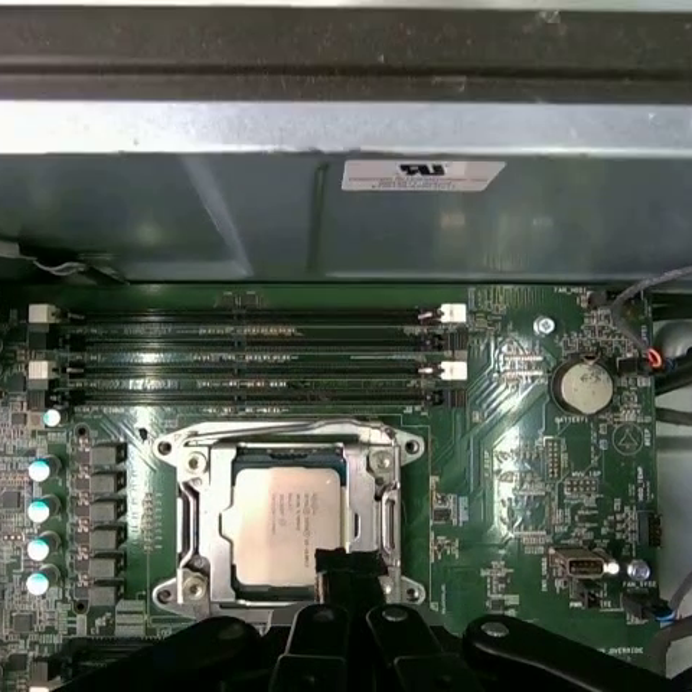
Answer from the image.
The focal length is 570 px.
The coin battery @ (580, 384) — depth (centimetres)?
approximately 22 centimetres

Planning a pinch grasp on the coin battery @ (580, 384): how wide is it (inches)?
approximately 1 inch

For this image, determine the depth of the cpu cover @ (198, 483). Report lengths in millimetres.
approximately 214 millimetres

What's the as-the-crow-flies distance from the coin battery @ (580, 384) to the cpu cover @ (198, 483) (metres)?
approximately 0.15 metres

